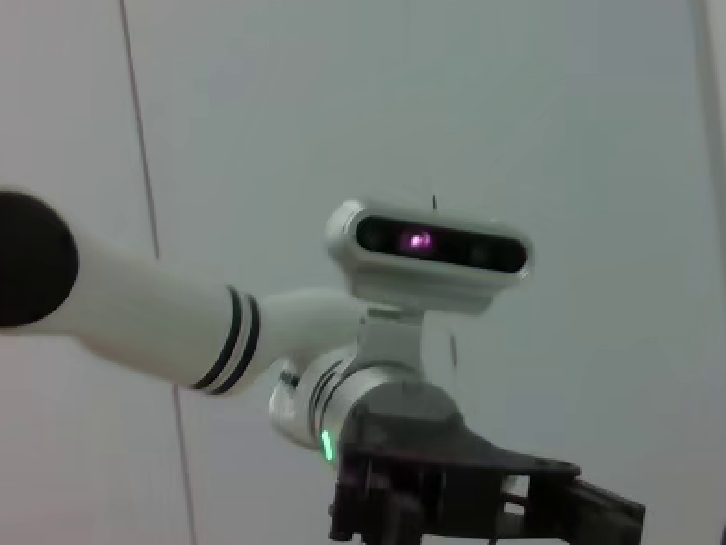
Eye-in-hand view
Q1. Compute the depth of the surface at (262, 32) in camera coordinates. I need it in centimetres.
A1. It's about 142.4 cm away.

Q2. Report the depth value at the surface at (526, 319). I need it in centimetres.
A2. It's about 140.0 cm away.

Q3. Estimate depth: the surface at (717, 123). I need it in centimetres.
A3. I'd say 133.7 cm.

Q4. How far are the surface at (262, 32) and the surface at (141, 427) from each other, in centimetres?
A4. My estimate is 52.5 cm.

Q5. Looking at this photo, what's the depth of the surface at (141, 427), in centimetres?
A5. Looks like 147.2 cm.

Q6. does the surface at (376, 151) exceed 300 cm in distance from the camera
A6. no

